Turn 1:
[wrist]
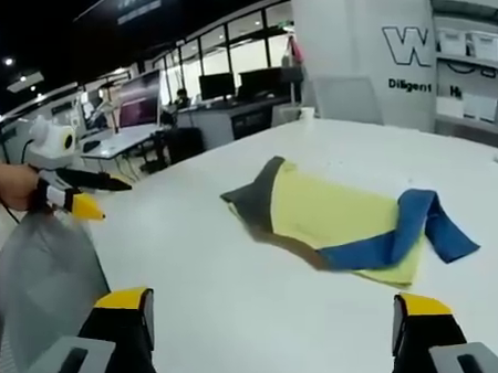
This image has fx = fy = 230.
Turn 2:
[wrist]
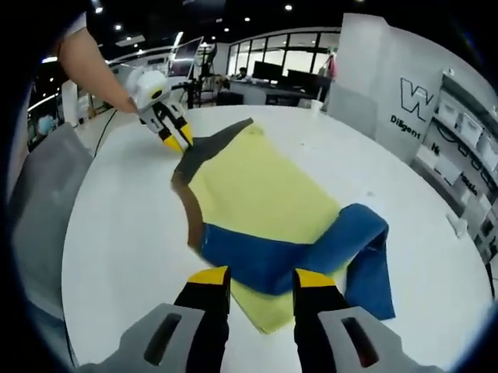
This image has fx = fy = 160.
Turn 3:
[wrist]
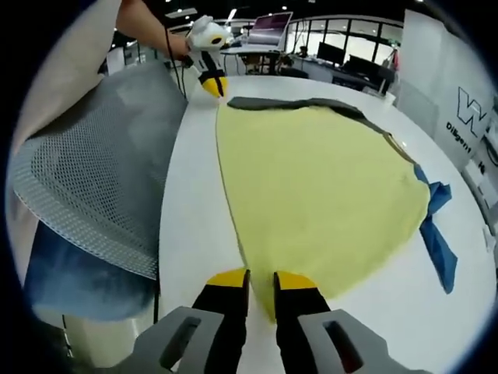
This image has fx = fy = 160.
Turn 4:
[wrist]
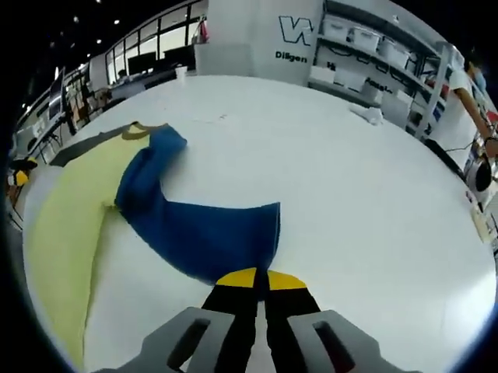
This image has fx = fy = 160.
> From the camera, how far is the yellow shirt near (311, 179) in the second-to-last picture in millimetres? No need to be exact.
195 mm
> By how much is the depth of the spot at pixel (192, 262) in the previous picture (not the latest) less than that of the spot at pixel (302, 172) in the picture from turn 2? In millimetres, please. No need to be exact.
190 mm
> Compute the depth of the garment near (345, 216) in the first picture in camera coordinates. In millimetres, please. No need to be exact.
390 mm
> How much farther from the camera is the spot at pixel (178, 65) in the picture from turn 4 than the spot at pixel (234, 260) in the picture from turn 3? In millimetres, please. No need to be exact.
1546 mm
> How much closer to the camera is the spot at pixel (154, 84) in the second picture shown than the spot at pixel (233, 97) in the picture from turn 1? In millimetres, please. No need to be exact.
2831 mm
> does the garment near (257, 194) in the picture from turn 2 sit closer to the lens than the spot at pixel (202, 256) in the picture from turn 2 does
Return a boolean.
false
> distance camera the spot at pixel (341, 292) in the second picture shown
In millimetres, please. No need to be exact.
152 mm
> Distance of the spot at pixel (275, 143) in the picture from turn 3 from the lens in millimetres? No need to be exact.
238 mm
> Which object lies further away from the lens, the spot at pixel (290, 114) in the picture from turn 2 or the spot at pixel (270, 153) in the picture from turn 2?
the spot at pixel (290, 114) in the picture from turn 2
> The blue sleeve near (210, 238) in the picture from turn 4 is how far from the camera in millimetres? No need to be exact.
137 mm
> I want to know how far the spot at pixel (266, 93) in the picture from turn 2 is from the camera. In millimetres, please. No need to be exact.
1911 mm
